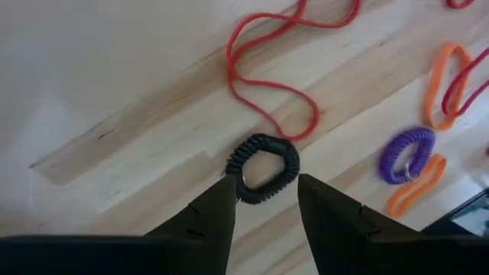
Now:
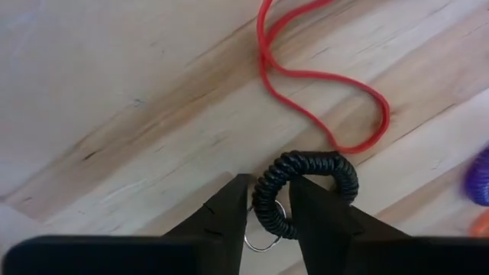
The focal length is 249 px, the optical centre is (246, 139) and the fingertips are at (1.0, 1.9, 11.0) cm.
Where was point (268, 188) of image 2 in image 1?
[237, 161]
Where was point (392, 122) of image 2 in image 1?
[322, 119]
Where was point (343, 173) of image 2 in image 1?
[291, 156]
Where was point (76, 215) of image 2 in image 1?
[88, 181]
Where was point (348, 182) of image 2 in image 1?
[293, 164]
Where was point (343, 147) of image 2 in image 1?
[288, 135]
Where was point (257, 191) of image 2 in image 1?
[229, 163]
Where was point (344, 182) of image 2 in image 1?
[291, 163]
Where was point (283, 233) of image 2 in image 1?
[245, 196]
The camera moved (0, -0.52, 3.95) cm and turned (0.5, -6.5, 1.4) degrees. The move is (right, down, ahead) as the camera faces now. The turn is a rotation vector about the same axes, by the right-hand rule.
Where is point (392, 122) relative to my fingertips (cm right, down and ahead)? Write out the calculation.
In image 1: (322, 119)
Lens distortion: small
With the camera's turn undone = (322, 119) rotated by (-0.5, 6.5, -1.4) degrees = (354, 118)
Disparity in x = 354 - 392 = -38 px
Pixels from centre = 354 - 246 = 108 px
Depth = (focal length * move right - pixels from centre * move ahead) / disparity = (249 * 0 - 108 * 3.95) / (-38) = (0 - 426.6) / (-38) = -426.6 / (-38) = 11.2 cm
Right of the camera = (x - centre x) * depth / focal length = (392 - 246) * 11.2 / 249 = 6.6 cm
Down from the camera = (y - centre y) * depth / focal length = (122 - 139) * 11.2 / 249 = -0.8 cm
Offset = (right, down, depth) - fingertips = (6.6, -0.8, 11.2) - (1.0, 1.9, 11.0) = (5.6, -2.7, 0.2) cm
Would the fingertips close on that exact spot? no
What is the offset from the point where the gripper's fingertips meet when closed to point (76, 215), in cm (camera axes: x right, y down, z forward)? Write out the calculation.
In image 1: (88, 181)
Lens distortion: small
With the camera's turn undone = (88, 181) rotated by (-0.5, 6.5, -1.4) degrees = (126, 184)
Disparity in x = 126 - 76 = 50 px
Pixels from centre = 126 - 246 = -120 px
Depth = (focal length * move right - pixels from centre * move ahead) / disparity = (249 * 0 - (-120) * 3.95) / 50 = (0 - (-474)) / 50 = 474 / 50 = 9.5 cm
Right of the camera = (x - centre x) * depth / focal length = (76 - 246) * 9.5 / 249 = -6.5 cm
Down from the camera = (y - centre y) * depth / focal length = (215 - 139) * 9.5 / 249 = 2.9 cm
Offset = (right, down, depth) - fingertips = (-6.5, 2.9, 9.5) - (1.0, 1.9, 11.0) = (-7.5, 1.0, -1.5) cm
Would the fingertips close on that exact spot? no
